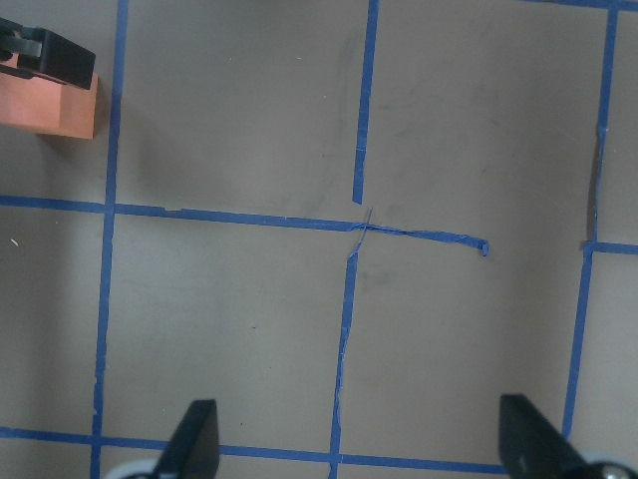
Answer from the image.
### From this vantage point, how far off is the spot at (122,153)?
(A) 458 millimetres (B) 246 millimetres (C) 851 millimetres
A

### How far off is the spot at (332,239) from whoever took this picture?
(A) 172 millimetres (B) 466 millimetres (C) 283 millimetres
B

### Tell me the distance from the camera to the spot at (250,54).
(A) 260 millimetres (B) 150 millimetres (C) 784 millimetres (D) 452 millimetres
D

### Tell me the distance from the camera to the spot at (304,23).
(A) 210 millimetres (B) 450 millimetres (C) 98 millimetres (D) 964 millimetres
B

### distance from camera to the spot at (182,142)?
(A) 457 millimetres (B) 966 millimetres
A

